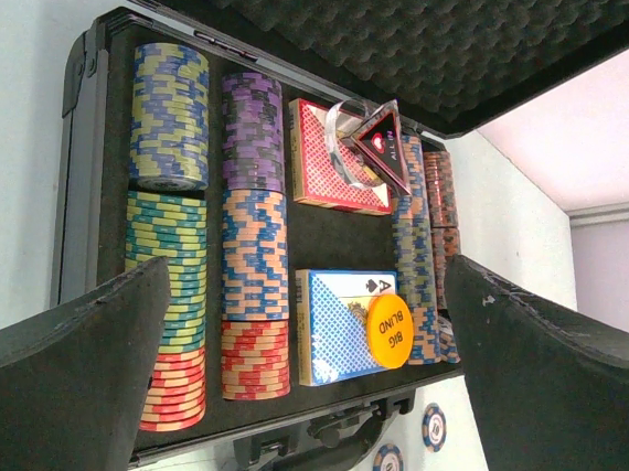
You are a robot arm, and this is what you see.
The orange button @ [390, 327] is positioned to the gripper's right.
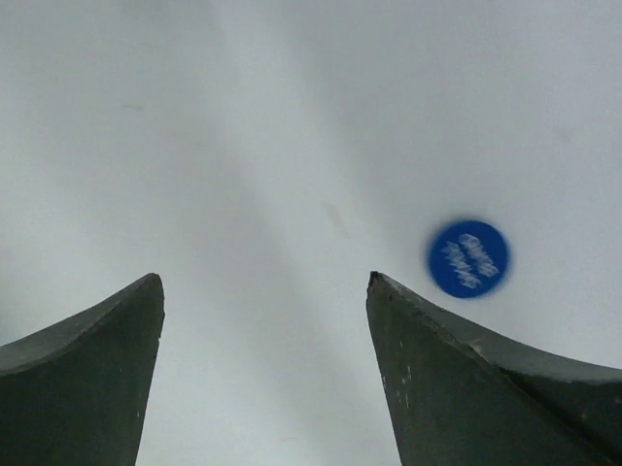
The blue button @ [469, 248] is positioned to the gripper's right.
